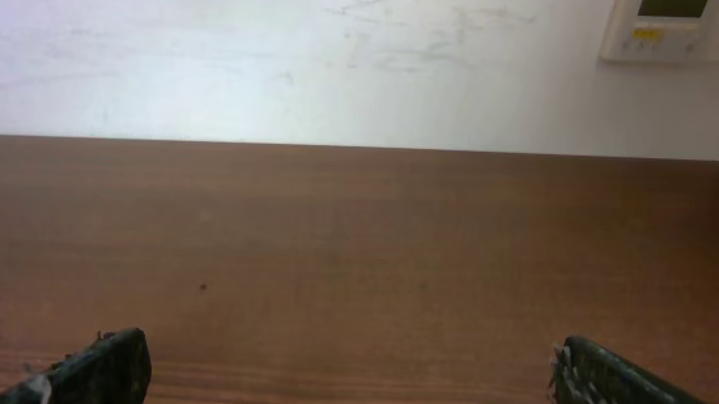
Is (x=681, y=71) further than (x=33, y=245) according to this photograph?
Yes

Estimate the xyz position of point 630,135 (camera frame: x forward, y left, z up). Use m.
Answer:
(0.619, -0.398, 0.098)

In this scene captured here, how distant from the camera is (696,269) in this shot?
1.337ft

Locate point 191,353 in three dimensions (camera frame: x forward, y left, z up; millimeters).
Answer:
(298, 118, -107)

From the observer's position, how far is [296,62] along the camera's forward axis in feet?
1.849

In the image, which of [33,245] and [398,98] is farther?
[398,98]

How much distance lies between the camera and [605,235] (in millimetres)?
450

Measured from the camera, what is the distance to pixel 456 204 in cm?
49.4

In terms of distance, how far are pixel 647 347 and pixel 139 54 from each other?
640mm

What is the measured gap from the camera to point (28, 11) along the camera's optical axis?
528mm

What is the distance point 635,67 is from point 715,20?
0.095 metres

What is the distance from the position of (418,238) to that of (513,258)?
0.092 m

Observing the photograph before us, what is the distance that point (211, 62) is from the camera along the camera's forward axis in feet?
1.847

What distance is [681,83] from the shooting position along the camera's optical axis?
580 millimetres

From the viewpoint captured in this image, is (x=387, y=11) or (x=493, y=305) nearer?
(x=493, y=305)

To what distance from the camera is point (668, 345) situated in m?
0.322

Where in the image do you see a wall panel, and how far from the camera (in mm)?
(681, 9), 518 mm

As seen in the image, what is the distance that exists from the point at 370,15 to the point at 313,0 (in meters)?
0.074
